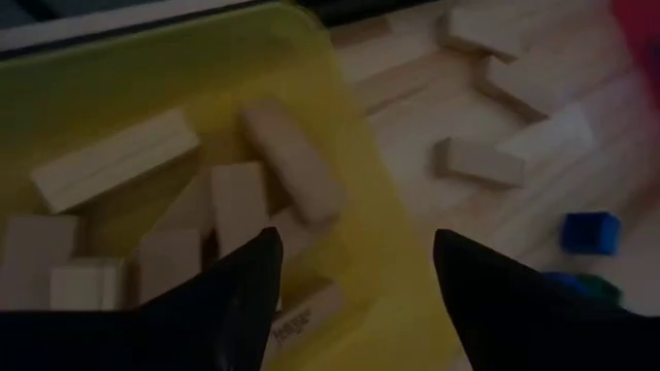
1. In a y-up frame laid over the photo, is the y component of the offset vector from the long tan block near (x=275, y=134) toward the small blue brick near (x=590, y=233) positive or negative?
negative
2. Moving sideways, through which edge could the small blue brick near (x=590, y=233) leave the frame only after the longer trip: right or left?
left
3. If pixels are streamed from the bottom row upward, does the small blue brick near (x=590, y=233) arrive before the long tan block near (x=275, y=134)?
yes
4. If you sort the long tan block near (x=275, y=134) and the small blue brick near (x=590, y=233) by x ascending, which is at index 0, the long tan block near (x=275, y=134) or the small blue brick near (x=590, y=233)?
the long tan block
